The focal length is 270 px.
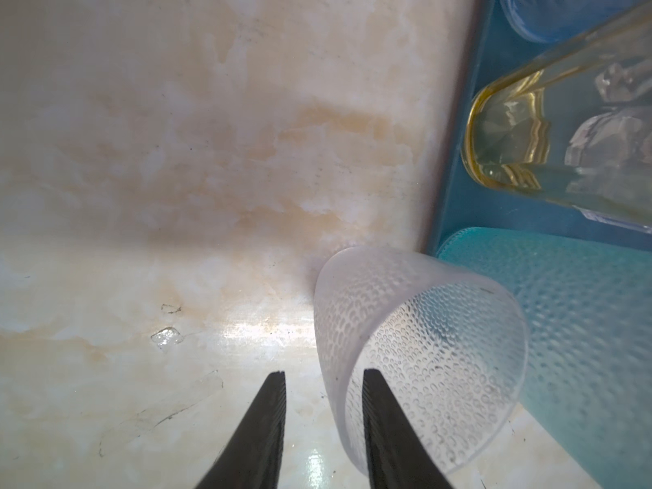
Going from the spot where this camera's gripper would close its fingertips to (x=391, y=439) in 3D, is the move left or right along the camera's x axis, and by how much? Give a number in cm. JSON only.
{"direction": "right", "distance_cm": 1.7}

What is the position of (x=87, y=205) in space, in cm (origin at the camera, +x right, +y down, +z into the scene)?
(-10.2, -1.6, 11.4)

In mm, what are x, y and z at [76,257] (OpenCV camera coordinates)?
(-109, 5, 118)

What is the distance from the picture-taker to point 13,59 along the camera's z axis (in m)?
0.10

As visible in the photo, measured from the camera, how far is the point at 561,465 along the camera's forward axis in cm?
28.0

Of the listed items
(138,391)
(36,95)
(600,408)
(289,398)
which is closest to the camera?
(600,408)

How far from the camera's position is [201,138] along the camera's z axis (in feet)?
0.40

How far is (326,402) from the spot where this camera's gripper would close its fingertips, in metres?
0.09

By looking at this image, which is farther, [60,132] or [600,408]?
[60,132]

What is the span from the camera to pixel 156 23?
107 mm

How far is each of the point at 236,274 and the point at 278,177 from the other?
5.1cm

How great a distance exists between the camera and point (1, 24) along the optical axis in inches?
3.70

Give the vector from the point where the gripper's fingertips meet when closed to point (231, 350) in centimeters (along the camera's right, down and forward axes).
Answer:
(-4.9, 0.7, 5.2)

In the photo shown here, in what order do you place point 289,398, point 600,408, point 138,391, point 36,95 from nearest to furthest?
point 600,408, point 36,95, point 138,391, point 289,398

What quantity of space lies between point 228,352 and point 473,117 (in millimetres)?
178

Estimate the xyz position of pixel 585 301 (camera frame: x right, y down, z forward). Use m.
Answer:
(0.084, 0.017, 0.092)

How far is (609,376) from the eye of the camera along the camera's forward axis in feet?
0.26

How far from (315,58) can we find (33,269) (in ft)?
0.50

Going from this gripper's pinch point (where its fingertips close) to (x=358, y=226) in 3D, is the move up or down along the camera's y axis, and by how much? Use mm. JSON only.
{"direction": "up", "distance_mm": 57}

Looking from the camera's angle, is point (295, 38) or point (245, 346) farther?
point (245, 346)

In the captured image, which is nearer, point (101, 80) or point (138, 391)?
point (101, 80)

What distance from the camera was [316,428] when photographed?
178 millimetres

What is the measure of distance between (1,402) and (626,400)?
0.23 m

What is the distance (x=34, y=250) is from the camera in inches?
4.43

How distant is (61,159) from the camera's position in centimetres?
10.8

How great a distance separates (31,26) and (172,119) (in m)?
0.05

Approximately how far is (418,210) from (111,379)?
18.2cm
